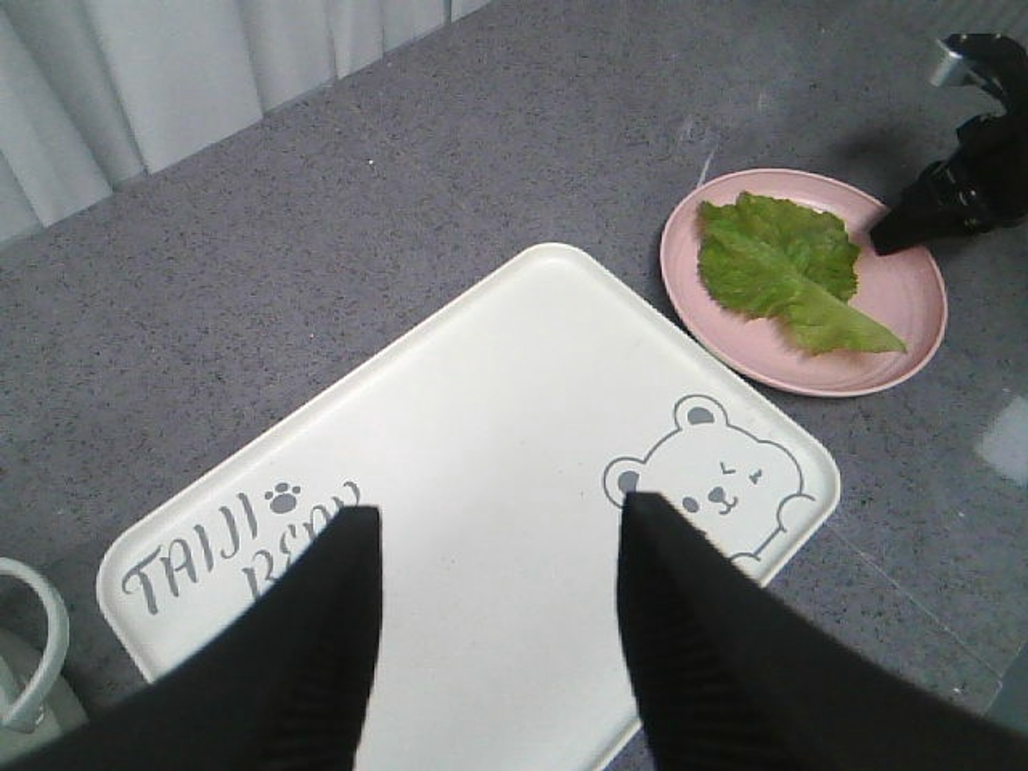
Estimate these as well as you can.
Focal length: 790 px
Q: Would swinging the camera right bring the pink plate near (901, 293) closer to the middle of the image?
A: yes
Q: Which way does the pink plate near (901, 293) travel if it's shoved inward, toward the photo's middle, left or right?
A: left
